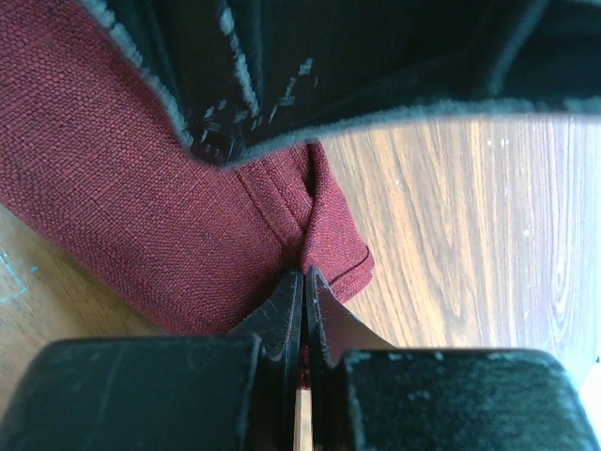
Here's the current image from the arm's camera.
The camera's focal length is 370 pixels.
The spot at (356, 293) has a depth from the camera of 178 mm.
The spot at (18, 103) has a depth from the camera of 97 mm.
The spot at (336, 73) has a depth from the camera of 70 mm.
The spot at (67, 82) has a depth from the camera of 103 mm.
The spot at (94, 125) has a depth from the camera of 108 mm.
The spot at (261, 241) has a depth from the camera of 146 mm.
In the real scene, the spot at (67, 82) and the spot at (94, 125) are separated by 13 mm, point to point.
